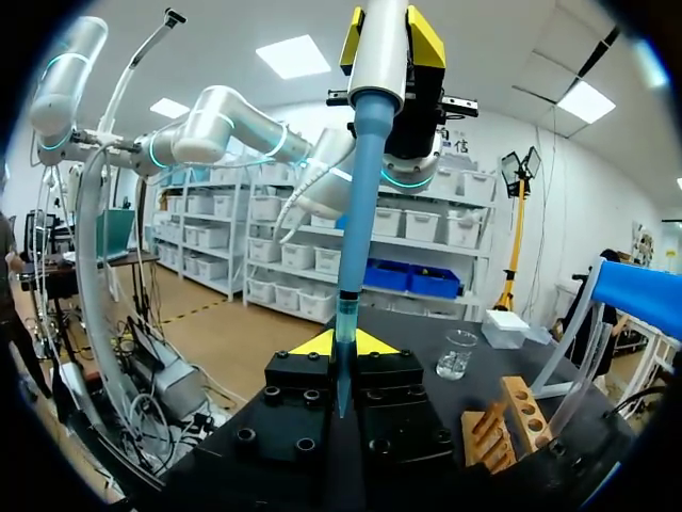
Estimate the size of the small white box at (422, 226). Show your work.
Real size ≈ 25.0 cm
Edges: (406, 224), (436, 228)
Apparent size = √((436 - 406)² + (228 - 224)²) = 30 px
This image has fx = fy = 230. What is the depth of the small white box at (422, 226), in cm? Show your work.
Depth = focal length · real size / apparent size = 230 · 25.0 / 30 = 191.7 cm
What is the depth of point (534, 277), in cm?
184.8
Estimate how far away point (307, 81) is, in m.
2.094
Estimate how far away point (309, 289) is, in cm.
221.6
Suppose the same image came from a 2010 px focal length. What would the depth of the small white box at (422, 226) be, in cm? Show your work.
Depth = focal length · real size / apparent size = 2010 · 25.0 / 30 = 1675.0 cm
